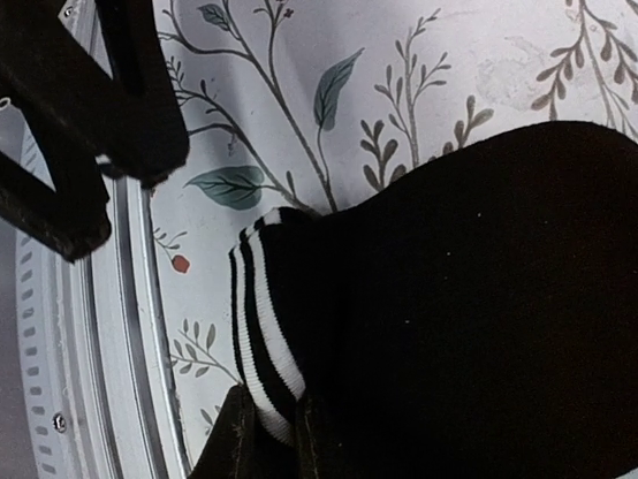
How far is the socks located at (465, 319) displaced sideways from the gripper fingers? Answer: right 4.3cm
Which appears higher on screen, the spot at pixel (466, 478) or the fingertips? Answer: the fingertips
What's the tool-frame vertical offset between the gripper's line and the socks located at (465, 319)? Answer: up 2.8cm
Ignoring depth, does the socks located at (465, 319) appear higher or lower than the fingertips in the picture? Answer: higher
